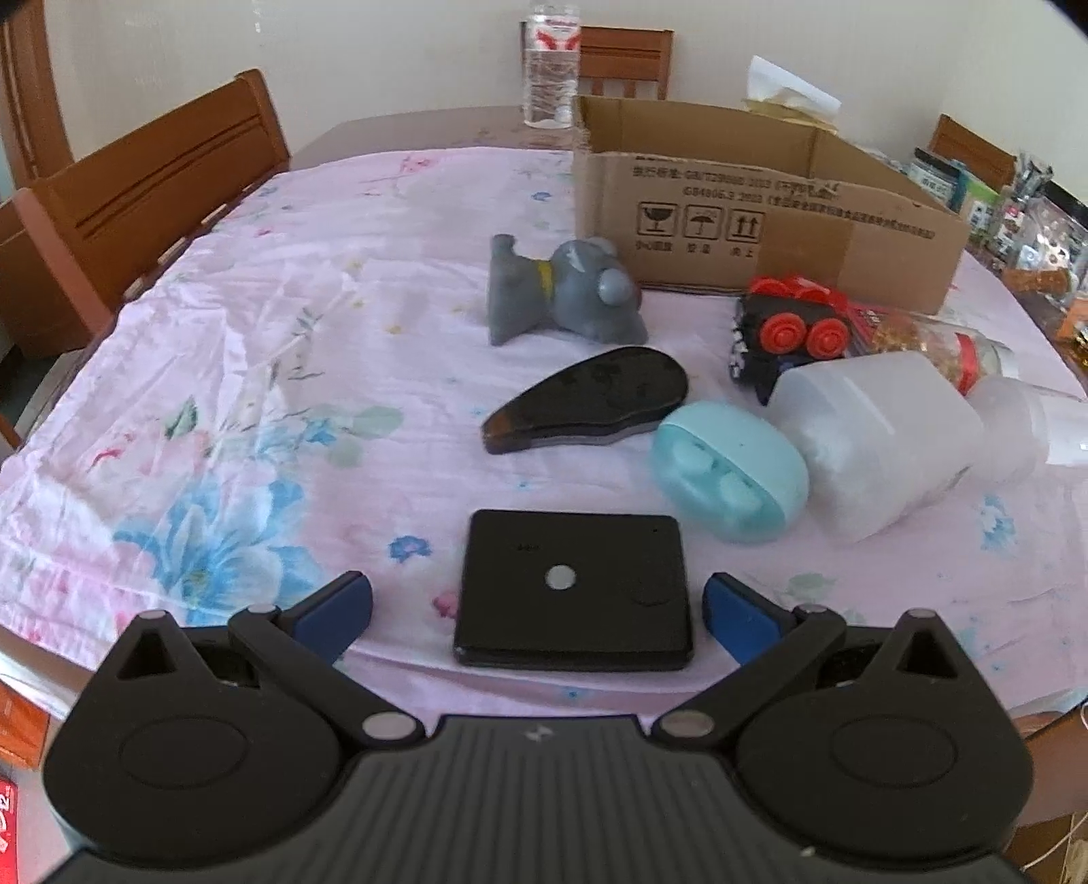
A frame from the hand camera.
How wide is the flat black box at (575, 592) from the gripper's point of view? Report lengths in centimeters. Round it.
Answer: 7
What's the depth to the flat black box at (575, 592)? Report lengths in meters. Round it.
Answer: 0.14
